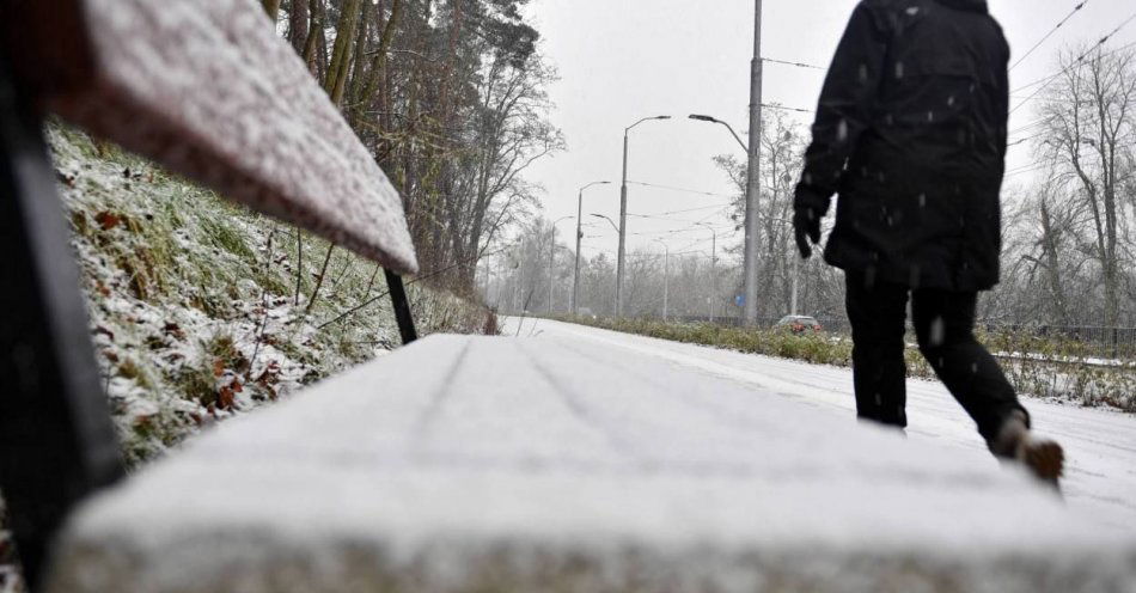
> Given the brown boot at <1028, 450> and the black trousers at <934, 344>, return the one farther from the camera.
black trousers
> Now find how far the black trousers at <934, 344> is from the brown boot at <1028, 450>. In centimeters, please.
59.4
